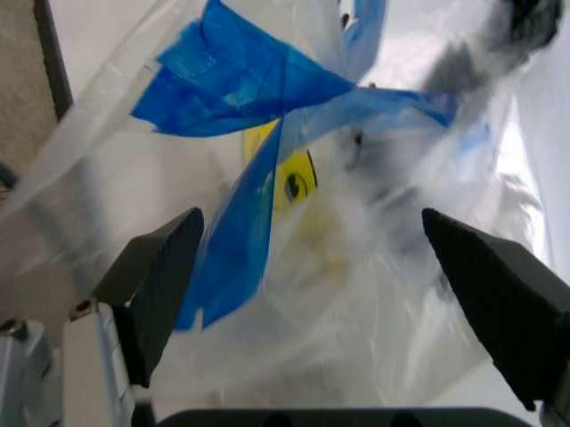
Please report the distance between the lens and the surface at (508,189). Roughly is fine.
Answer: 24 centimeters.
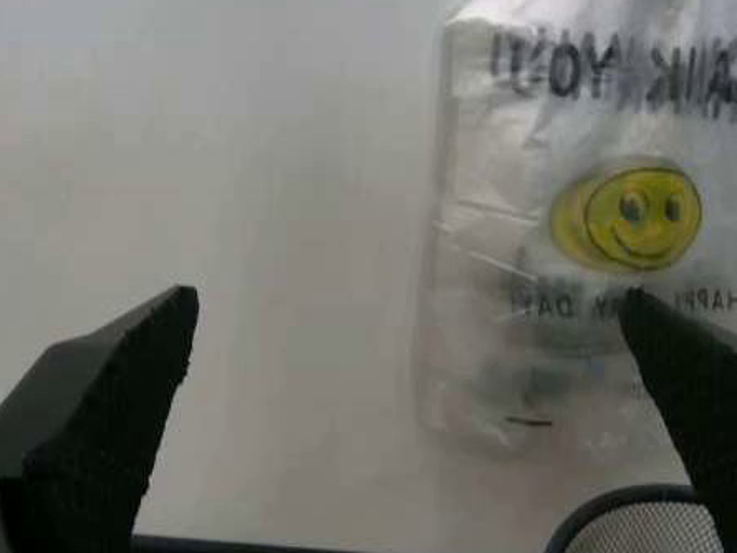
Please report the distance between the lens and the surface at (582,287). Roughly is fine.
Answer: 45 centimeters.
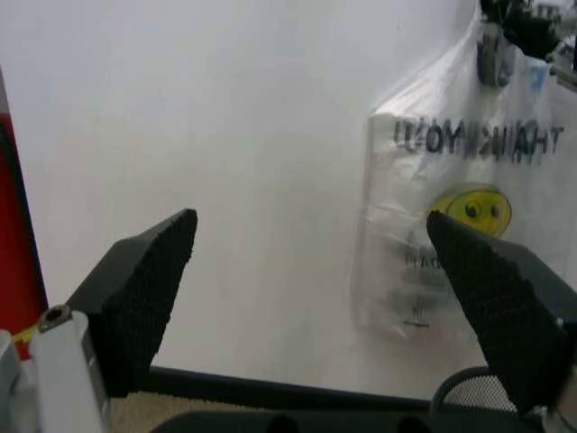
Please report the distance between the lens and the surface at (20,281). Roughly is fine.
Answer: 60 centimeters.
